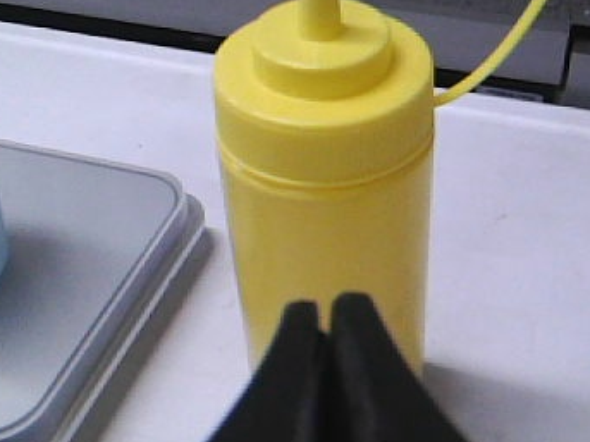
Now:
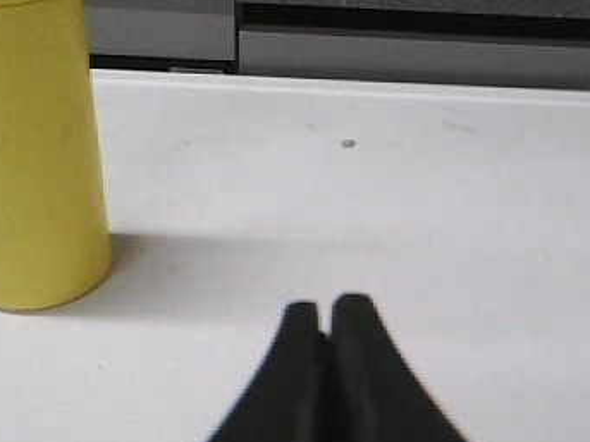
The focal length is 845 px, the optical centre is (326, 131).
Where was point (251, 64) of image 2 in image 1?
[581, 90]
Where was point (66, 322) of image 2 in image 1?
out of view
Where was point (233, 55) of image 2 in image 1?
[558, 79]
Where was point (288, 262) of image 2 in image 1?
out of view
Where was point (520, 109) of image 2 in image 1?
out of view
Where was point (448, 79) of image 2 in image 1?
out of view
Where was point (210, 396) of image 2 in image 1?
out of view
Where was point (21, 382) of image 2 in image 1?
out of view
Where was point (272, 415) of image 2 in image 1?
on the gripper
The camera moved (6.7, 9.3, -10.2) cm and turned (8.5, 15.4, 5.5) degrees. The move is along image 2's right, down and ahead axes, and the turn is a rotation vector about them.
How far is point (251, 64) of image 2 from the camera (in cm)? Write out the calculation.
In image 1: (581, 90)
Lens distortion: small
Without the rotation = (581, 90) rotated by (-8.5, -15.4, -5.5) degrees = (348, 203)
Parallax in y = 203 - 64 = 139 px
Pixels from centre = 203 - 131 = 72 px
Depth = (focal length * move down - pixels from centre * move ahead) / parallax = (845 * 9.3 - 72 * (-10.2)) / 139 = (7858.5 - (-734.4)) / 139 = 8592.9 / 139 = 61.8 cm
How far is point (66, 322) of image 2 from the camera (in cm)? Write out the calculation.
In image 1: out of view, so can't triangulate
Depth: about 37.1 cm
